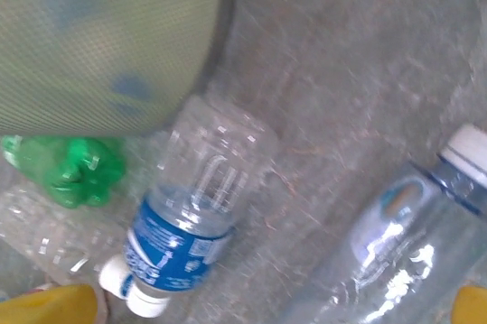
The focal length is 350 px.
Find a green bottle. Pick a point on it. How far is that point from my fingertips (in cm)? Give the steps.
Where the fingertips would meet: pixel (276, 303), depth: about 9.3 cm
Green bottle: pixel (77, 171), depth: about 28.4 cm
Ahead = object depth - fingertip depth = 28.4 - 9.3 = 19.1 cm
Right of the fingertips: about -16.0 cm
Down from the fingertips: about -3.5 cm
Total distance = sqrt(ahead^2 + right^2 + down^2) = sqrt(19.1^2 + (-16.0)^2 + (-3.5)^2) = 25.2 cm
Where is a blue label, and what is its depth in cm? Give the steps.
Position in the image: (169, 258)
Edges: (128, 235), (208, 265)
Span in the image = sqrt((208 - 128)^2 + (265 - 235)^2) = 85 px
Real span: about 5.5 cm
Depth = focal length * real span / span in the image = 350 * 5.5 / 85 = 22.6 cm
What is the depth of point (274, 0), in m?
0.244
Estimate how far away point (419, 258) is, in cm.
15.6
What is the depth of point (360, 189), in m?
0.214
